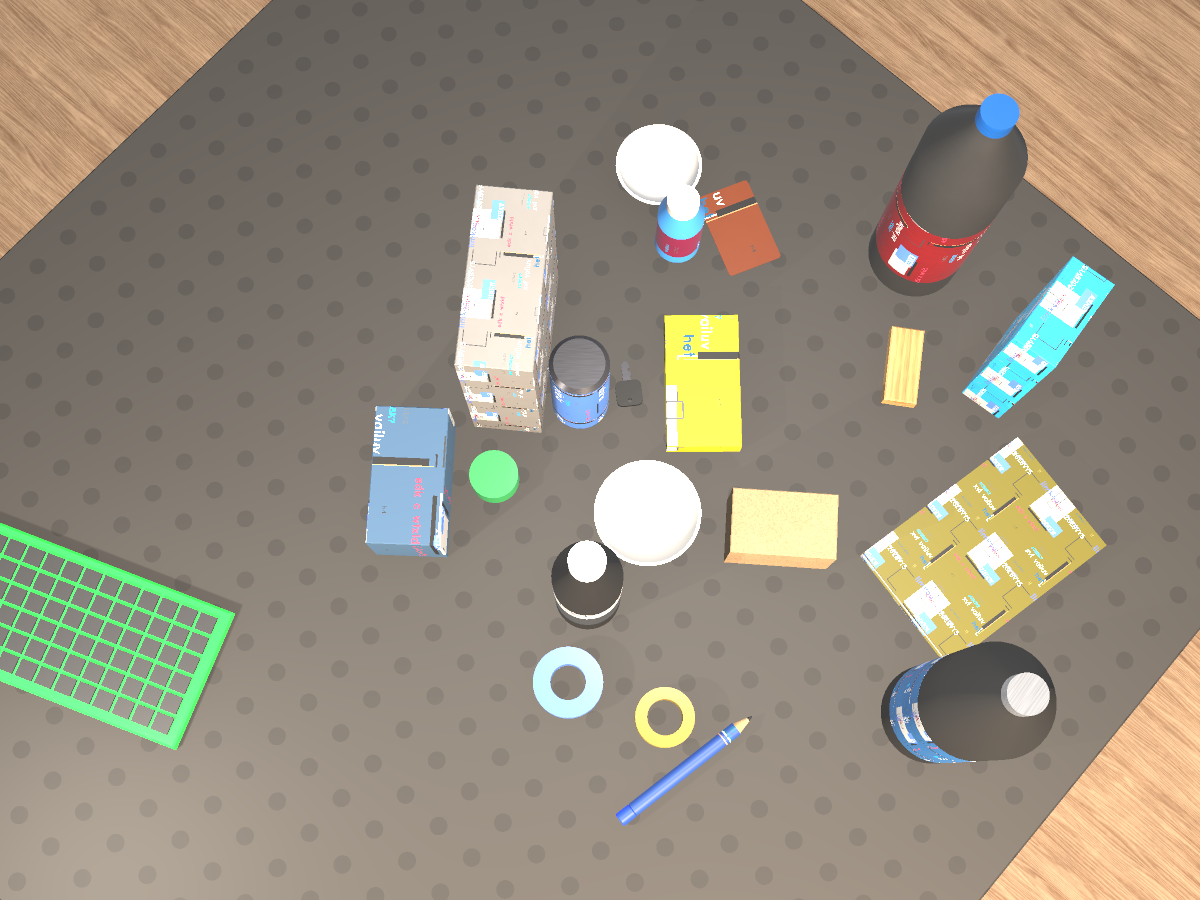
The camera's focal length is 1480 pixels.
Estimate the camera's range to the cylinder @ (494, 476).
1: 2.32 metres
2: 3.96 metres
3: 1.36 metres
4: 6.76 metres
3: 1.36 metres
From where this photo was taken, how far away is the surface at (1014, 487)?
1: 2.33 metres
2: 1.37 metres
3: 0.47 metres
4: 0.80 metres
2: 1.37 metres
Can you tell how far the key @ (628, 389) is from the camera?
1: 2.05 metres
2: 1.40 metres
2: 1.40 metres
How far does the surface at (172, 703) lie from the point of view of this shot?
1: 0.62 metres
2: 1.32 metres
2: 1.32 metres
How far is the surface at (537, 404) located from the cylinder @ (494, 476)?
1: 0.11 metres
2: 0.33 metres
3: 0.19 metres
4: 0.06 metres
1: 0.11 metres
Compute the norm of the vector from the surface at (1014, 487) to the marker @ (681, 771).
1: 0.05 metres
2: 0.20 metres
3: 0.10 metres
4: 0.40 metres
4: 0.40 metres
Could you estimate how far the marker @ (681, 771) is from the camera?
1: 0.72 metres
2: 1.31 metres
2: 1.31 metres
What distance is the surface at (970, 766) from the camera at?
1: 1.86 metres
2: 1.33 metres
2: 1.33 metres
